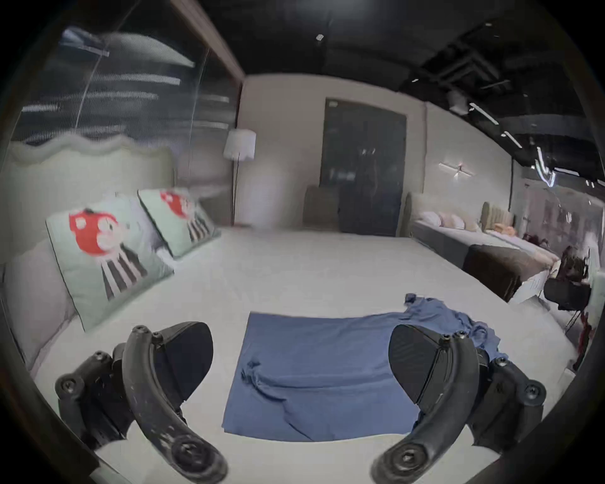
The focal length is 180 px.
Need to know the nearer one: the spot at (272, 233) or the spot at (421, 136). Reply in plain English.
Closer: the spot at (272, 233)
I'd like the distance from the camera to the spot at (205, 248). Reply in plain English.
Somewhere near 0.85 m.
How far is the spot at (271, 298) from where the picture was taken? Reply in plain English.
Roughly 0.52 m from the viewpoint.
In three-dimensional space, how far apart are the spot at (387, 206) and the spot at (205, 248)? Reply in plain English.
2.83 m or so.
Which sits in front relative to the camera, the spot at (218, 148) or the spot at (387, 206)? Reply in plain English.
The spot at (218, 148) is the nearer one.
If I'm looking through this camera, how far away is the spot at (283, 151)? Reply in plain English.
Estimated at 2.50 m.
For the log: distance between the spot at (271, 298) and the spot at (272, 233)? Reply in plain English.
My estimate is 0.72 m.
